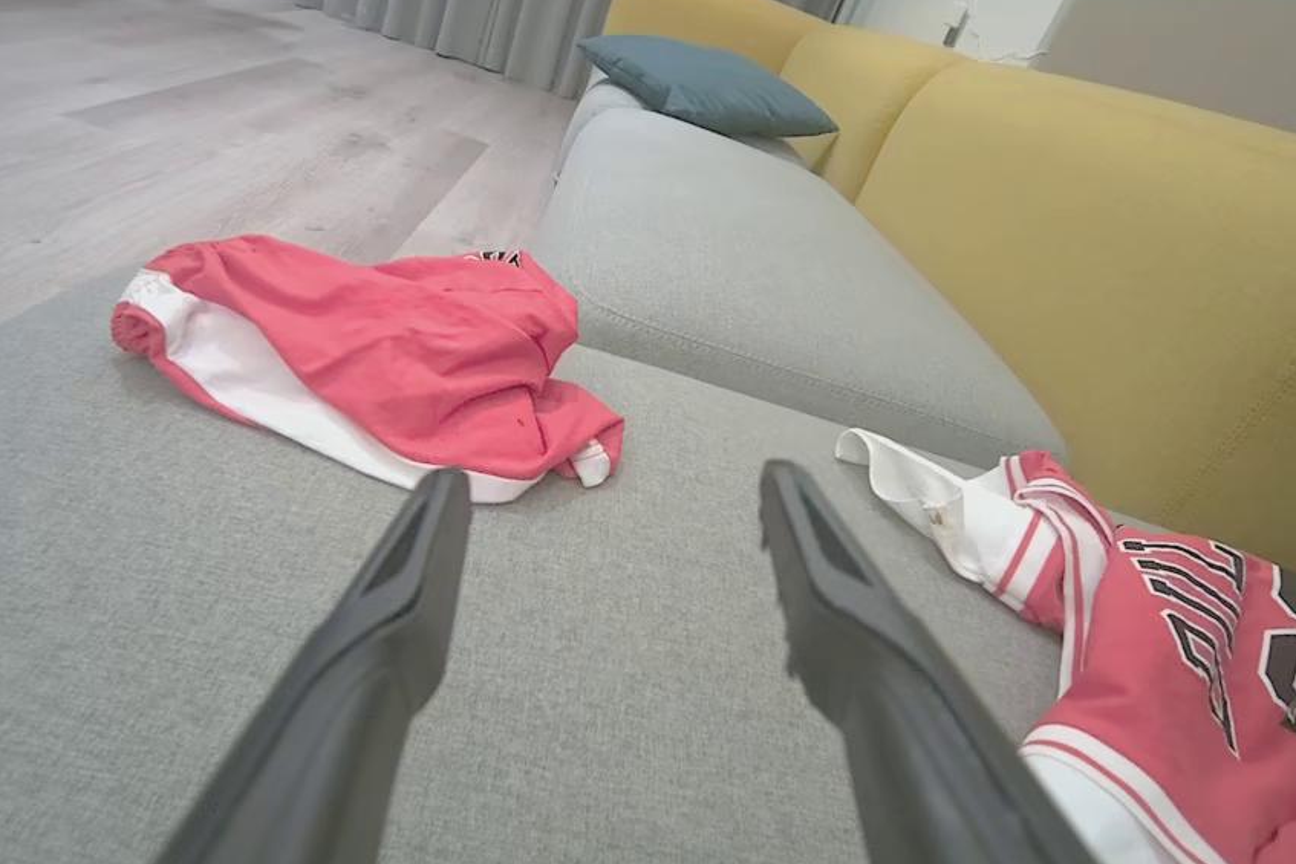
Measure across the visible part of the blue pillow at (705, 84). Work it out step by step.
Actual span ~ 64.8 cm
Edge pixels: (579, 43), (836, 128)
Span in pixels = sqrt((836 - 579)**2 + (128 - 43)**2) = 271 px
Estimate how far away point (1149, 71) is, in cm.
130.6
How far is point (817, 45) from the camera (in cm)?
226.6
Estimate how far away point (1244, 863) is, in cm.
22.6
